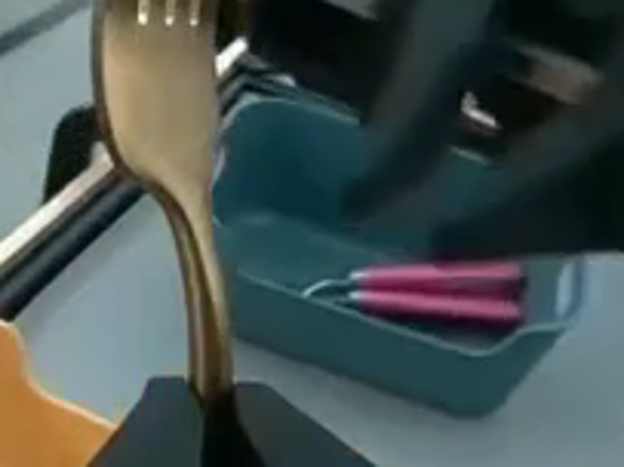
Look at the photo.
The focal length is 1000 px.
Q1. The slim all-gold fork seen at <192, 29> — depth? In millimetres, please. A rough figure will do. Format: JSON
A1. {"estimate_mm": 103}

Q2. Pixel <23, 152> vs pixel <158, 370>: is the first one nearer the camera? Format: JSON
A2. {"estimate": false}

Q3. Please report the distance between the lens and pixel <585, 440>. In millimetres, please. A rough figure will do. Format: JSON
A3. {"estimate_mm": 543}

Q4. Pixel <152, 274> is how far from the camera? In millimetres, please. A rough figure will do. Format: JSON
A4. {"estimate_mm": 560}

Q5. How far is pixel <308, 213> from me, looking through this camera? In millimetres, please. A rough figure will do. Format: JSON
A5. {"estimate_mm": 627}

